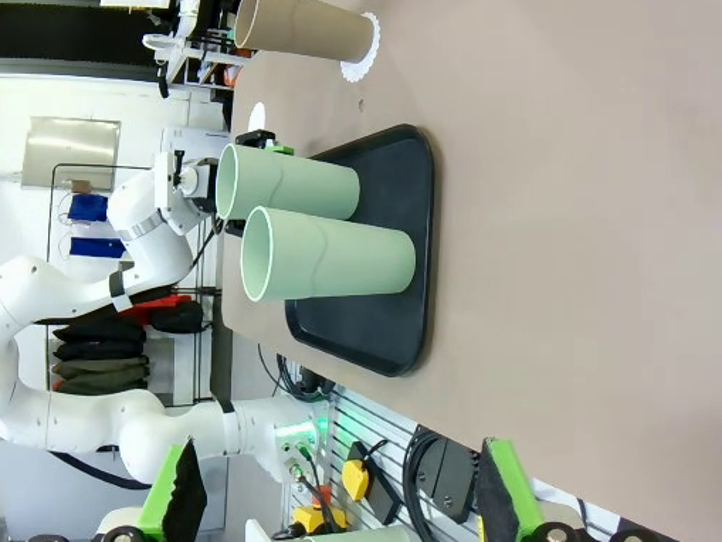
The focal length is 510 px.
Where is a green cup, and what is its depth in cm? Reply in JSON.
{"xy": [298, 256], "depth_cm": 44.2}
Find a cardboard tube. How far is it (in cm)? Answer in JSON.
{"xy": [278, 20], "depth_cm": 51.1}
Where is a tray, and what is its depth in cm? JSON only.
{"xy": [376, 332], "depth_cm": 57.4}
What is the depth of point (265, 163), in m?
0.554
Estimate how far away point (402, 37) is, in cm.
52.4
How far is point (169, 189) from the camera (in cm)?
66.3
